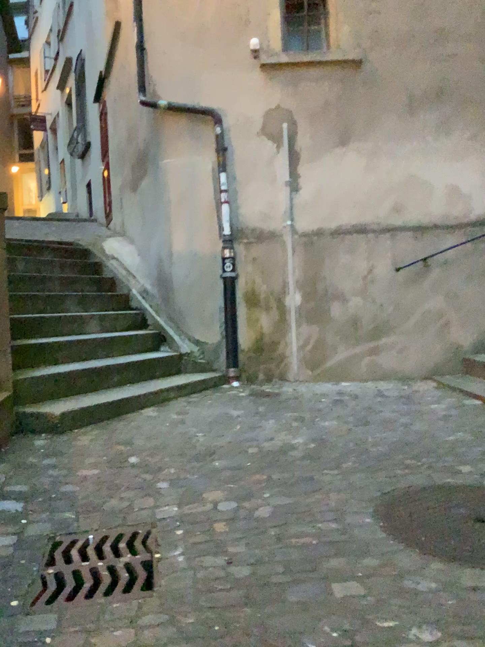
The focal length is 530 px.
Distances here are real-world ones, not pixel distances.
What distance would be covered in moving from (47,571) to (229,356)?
2998 mm

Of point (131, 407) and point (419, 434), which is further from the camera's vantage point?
point (131, 407)

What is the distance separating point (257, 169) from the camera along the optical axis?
4805 millimetres

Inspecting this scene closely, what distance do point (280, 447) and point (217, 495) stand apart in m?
0.67

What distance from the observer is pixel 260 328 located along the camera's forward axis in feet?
15.3

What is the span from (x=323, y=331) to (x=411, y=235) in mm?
1163

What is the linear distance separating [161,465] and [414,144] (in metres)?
3.71

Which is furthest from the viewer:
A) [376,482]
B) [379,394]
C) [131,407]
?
[379,394]

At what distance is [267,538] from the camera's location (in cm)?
182

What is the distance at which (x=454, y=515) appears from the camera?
6.33ft

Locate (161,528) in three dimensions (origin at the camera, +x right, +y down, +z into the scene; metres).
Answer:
(-0.30, 0.78, 1.97)

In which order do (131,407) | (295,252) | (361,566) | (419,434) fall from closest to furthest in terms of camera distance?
1. (361,566)
2. (419,434)
3. (131,407)
4. (295,252)

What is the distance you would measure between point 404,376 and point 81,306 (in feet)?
9.34

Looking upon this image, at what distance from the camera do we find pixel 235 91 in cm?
484

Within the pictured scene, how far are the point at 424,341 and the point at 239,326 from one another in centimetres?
161

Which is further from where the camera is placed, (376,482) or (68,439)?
(68,439)

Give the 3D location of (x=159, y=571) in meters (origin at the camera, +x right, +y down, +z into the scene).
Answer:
(-0.26, 0.80, 1.67)

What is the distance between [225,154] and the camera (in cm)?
480

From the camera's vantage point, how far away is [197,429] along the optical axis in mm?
3182

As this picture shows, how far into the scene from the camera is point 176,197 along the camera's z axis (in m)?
4.85

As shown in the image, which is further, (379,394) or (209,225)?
(209,225)

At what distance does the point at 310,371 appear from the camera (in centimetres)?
460

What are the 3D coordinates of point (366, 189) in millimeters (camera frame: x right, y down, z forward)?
(1120, -1137, 4762)
